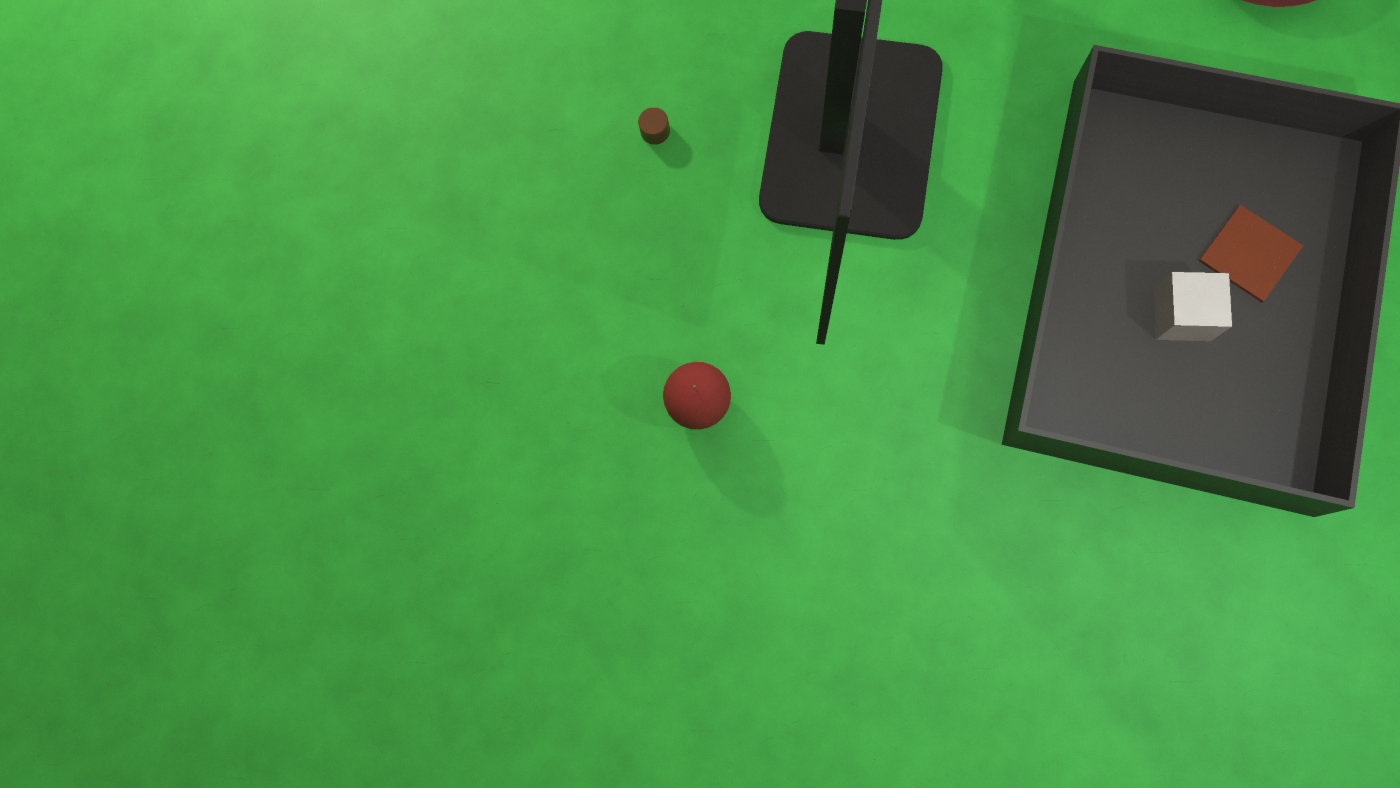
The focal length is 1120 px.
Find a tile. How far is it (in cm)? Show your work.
Pixel: (1251, 253)
Edge pixels: (1219, 232), (1282, 274)
Size in pixels = √((1282 - 1219)² + (274 - 232)²) = 76 px
True size ≈ 7.4 cm
Depth = focal length · true size / size in pixels = 1120 · 7.4 / 76 = 109.1 cm
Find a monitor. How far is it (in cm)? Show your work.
Pixel: (885, 143)
Edge pixels: (765, 160), (926, 183)
Size in pixels = √((926 - 765)² + (183 - 160)²) = 163 px
True size ≈ 16.9 cm
Depth = focal length · true size / size in pixels = 1120 · 16.9 / 163 = 116.1 cm
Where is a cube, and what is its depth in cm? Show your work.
Pixel: (1192, 306)
Edge pixels: (1193, 272), (1193, 340)
Size in pixels = 340 - 272 = 68 px
True size ≈ 6.5 cm
Depth = focal length · true size / size in pixels = 1120 · 6.5 / 68 = 107.1 cm
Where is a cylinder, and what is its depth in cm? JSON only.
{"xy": [654, 125], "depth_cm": 117.0}
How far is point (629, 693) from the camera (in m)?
1.069
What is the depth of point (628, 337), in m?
1.147
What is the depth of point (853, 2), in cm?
90.6
